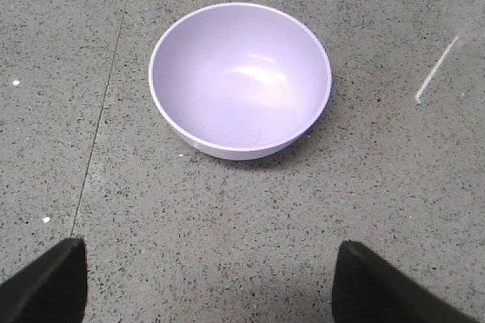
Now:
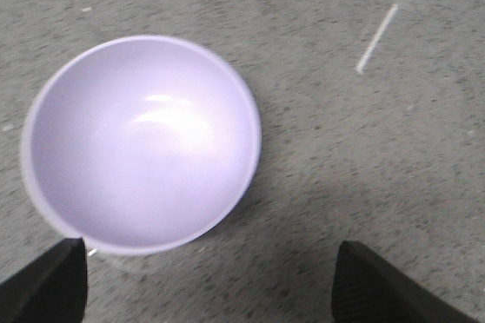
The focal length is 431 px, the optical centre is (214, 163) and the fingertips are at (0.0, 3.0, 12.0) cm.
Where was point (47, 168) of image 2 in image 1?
[162, 88]
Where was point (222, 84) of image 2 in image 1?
[311, 52]
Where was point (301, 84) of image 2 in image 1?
[366, 65]
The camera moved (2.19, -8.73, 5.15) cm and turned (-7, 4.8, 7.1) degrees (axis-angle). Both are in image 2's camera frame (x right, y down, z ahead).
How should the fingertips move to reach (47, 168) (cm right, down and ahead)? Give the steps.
Match in image 1: (162, 88)
Lens distortion: small
Corrected for the turn = (162, 88) rotated by (7, -4.8, -7.1) degrees = (110, 41)
Shift in y = 41 - 168 = -127 px
Pixels from centre = 41 - 163 = -122 px
Depth = (focal length * move down - pixels from centre * move ahead) / shift = (431 * (-8.73) - (-122) * 5.15) / (-127) = (-3762.63 - (-628.3)) / (-127) = -3134.33 / (-127) = 24.7 cm
Right of the camera = (x - centre x) * depth / focal length = (47 - 214) * 24.7 / 431 = -9.6 cm
Down from the camera = (y - centre y) * depth / focal length = (168 - 163) * 24.7 / 431 = 0.3 cm
Offset = (right, down, depth) - fingertips = (-9.6, 0.3, 24.7) - (0.0, 3.0, 12.0) = (-9.6, -2.7, 12.7) cm
Would closing now pinch that exact spot? no
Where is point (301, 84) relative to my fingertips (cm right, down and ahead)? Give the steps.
Match in image 1: (366, 65)
Lens distortion: small
Corrected for the turn = (366, 65) rotated by (7, -4.8, -7.1) degrees = (315, -5)
Shift in y = -5 - 84 = -89 px
Pixels from centre = -5 - 163 = -168 px
Depth = (focal length * move down - pixels from centre * move ahead) / shift = (431 * (-8.73) - (-168) * 5.15) / (-89) = (-3762.63 - (-865.2)) / (-89) = -2897.43 / (-89) = 32.6 cm
Right of the camera = (x - centre x) * depth / focal length = (301 - 214) * 32.6 / 431 = 6.6 cm
Down from the camera = (y - centre y) * depth / focal length = (84 - 163) * 32.6 / 431 = -6.0 cm
Offset = (right, down, depth) - fingertips = (6.6, -6.0, 32.6) - (0.0, 3.0, 12.0) = (6.6, -9.0, 20.6) cm
Would closing now pinch that exact spot? no
